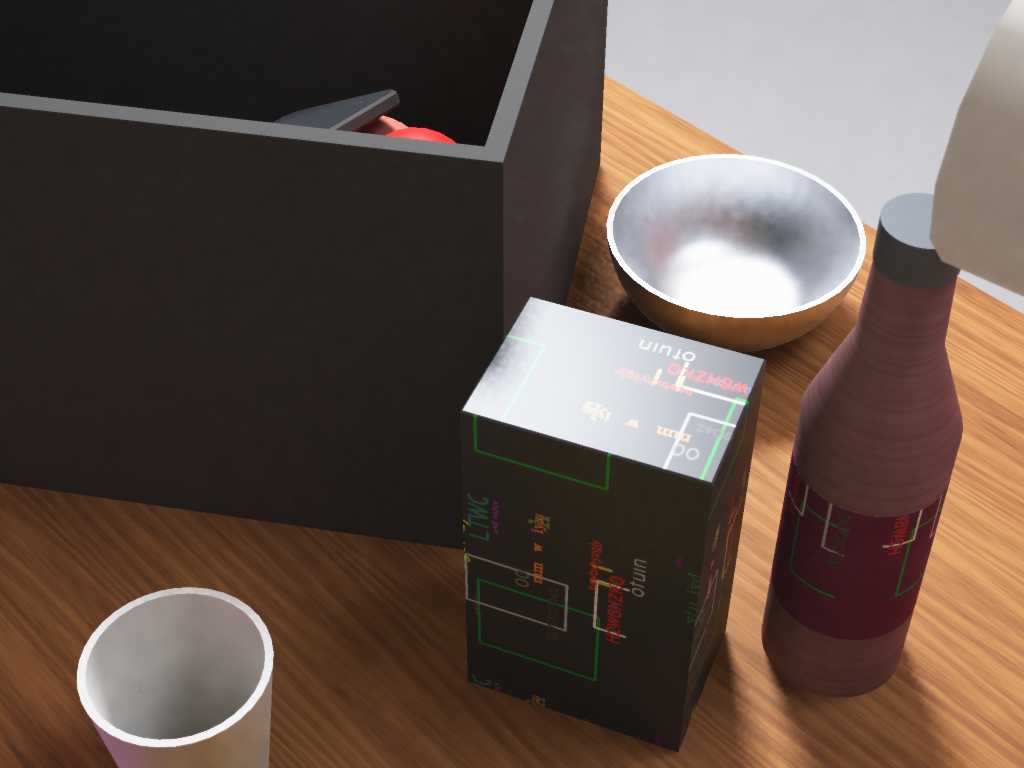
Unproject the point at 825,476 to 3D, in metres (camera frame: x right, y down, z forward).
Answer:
(0.116, 0.034, 0.607)

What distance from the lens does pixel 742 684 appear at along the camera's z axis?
0.693 m

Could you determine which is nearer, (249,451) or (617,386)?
(617,386)

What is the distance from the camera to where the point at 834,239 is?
0.851 meters

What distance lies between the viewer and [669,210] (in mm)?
876

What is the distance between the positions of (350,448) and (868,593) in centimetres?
22.7

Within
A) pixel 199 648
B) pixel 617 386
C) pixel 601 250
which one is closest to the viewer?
pixel 617 386

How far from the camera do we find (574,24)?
746 millimetres

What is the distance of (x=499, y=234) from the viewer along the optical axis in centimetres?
61.3

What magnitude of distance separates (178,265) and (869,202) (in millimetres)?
1454

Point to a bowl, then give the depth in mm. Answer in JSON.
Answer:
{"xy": [734, 249], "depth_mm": 884}

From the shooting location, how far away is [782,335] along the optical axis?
31.39 inches

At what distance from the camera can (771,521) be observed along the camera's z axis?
0.758 m

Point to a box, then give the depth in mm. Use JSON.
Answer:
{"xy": [604, 516], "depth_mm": 587}

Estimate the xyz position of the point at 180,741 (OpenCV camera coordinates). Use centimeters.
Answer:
(-11.6, 12.5, 57.4)

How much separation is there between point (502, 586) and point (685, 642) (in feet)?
0.244

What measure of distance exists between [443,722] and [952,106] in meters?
1.644

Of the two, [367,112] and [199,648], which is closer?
[199,648]

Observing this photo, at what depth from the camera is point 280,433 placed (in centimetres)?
71.3
